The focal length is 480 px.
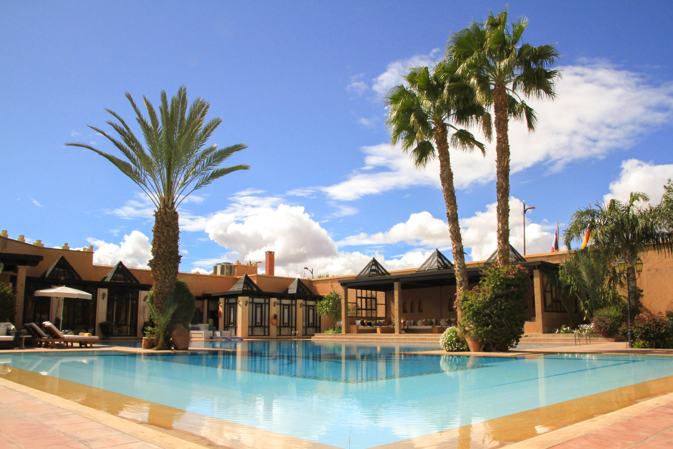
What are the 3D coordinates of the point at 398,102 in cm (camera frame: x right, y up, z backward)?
(203, 399, -1559)

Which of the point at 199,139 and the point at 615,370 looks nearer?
the point at 615,370

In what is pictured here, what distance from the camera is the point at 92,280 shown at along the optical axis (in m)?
29.3

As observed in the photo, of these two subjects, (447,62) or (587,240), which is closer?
(447,62)

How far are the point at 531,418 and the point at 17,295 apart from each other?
927 inches

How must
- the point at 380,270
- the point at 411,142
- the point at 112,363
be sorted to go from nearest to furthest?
the point at 112,363 → the point at 411,142 → the point at 380,270

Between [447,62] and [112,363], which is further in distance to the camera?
[447,62]

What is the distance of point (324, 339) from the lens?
3006cm

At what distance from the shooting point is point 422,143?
637 inches

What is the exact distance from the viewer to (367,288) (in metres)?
33.2

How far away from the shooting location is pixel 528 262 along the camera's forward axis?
2064 centimetres

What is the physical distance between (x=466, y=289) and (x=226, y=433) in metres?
11.5

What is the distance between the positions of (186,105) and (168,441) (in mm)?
14436

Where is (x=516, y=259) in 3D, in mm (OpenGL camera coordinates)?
(9640, -1878, -25484)

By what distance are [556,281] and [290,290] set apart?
18.7m

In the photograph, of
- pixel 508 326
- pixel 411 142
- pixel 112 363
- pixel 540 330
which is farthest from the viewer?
pixel 540 330

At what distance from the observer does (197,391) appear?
6.90m

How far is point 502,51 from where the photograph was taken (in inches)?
557

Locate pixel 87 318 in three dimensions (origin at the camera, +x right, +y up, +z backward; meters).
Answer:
(-14.26, -5.40, -27.34)

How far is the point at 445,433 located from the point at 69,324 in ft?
91.4

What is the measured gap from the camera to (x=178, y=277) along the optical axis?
1240 inches

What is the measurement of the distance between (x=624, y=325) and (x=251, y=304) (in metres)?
22.1

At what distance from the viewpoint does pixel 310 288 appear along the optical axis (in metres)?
39.3
